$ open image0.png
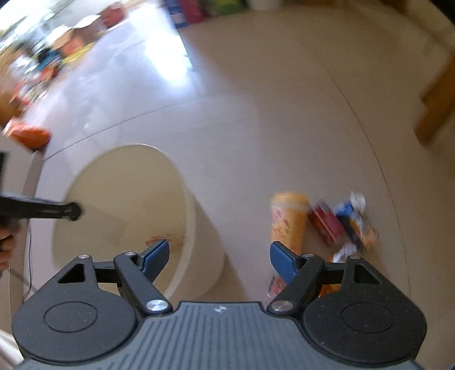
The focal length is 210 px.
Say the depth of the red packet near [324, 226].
About 382 mm from the camera.
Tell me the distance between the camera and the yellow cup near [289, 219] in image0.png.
The depth is 382 mm.
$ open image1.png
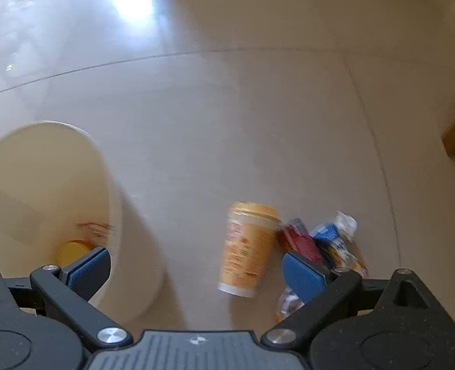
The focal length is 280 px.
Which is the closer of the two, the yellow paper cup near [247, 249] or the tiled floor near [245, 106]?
The yellow paper cup is the nearer one.
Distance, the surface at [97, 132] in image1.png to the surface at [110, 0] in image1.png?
I get 590 mm.
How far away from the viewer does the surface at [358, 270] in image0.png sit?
Approximately 75 mm.
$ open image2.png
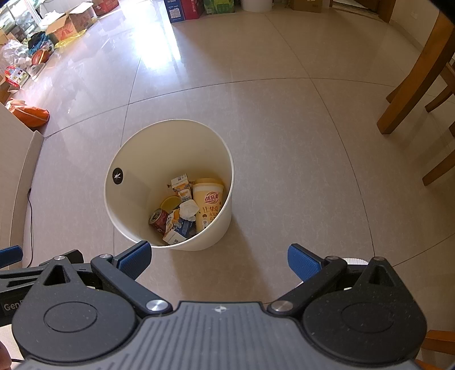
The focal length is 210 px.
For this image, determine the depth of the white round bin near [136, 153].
Looks like 411 mm.
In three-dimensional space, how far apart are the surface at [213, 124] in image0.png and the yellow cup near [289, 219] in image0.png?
Roughly 363 mm in a straight line.
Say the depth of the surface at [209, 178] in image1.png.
Close to 532 mm.
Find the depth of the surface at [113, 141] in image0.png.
Maybe 665 mm.
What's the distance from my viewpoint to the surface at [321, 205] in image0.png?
Somewhere near 398 mm.
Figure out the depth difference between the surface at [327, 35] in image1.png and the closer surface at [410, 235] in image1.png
By about 202 mm.
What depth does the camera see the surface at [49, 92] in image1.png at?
634 mm from the camera.
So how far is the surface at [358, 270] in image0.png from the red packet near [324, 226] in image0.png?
Somewhere around 342 mm.
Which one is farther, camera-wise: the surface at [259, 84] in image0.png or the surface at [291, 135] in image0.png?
The surface at [259, 84] in image0.png, I'd say.
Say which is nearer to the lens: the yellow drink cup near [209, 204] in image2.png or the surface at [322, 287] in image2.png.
The surface at [322, 287] in image2.png is closest.
